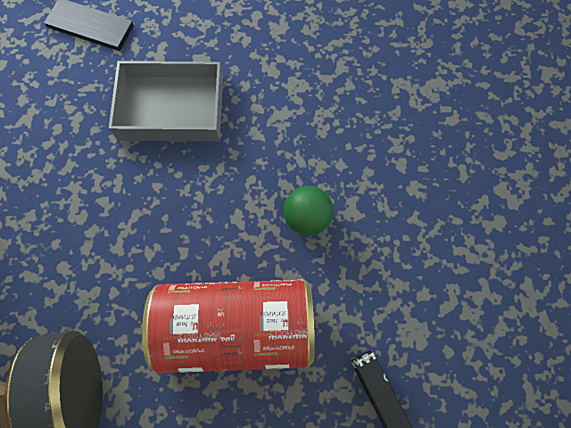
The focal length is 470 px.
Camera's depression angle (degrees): 73
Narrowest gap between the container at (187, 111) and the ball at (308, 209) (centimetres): 9.0
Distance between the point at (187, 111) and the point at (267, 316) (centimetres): 22.3
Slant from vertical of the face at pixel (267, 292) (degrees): 49
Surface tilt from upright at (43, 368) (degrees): 67
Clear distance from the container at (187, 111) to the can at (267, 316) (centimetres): 14.0
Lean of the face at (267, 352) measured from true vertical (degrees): 48
